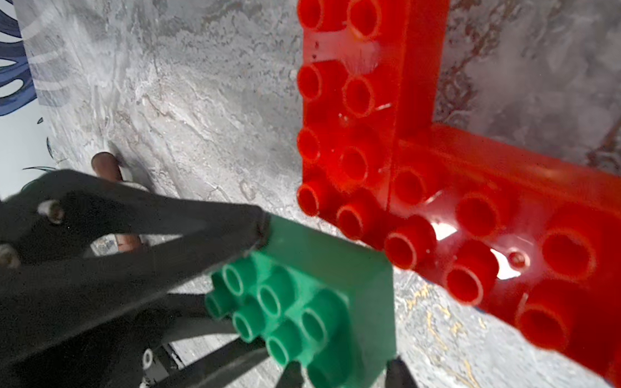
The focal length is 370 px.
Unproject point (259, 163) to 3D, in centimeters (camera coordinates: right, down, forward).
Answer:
(-2.5, -1.5, 19.4)

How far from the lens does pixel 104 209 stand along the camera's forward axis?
127mm

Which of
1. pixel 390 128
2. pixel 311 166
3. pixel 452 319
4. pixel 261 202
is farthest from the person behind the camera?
pixel 261 202

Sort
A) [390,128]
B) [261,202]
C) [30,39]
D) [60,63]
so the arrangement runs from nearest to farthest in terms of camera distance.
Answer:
[390,128] → [261,202] → [60,63] → [30,39]

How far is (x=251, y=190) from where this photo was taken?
20.8cm

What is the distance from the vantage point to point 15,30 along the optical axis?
52.8cm

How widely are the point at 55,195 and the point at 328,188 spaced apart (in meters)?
0.084

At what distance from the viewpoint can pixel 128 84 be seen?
0.280 metres

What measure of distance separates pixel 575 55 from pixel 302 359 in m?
0.100

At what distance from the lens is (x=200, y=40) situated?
199 millimetres

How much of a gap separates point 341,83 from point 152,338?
10.9cm

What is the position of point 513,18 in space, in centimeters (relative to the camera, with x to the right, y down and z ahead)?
(5.5, -4.4, 9.3)

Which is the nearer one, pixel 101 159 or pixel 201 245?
pixel 201 245

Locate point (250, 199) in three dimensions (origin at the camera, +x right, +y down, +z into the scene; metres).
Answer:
(-0.032, 0.002, 0.210)

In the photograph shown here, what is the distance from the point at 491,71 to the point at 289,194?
0.358 ft

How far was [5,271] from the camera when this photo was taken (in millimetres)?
100

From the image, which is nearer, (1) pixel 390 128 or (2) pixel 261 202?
(1) pixel 390 128

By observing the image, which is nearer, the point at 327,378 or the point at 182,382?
the point at 327,378

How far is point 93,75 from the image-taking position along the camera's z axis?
33.2cm

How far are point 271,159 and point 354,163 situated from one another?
92 millimetres

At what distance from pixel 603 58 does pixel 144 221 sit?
13.7 cm

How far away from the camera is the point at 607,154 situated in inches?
3.42

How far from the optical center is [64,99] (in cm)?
43.3
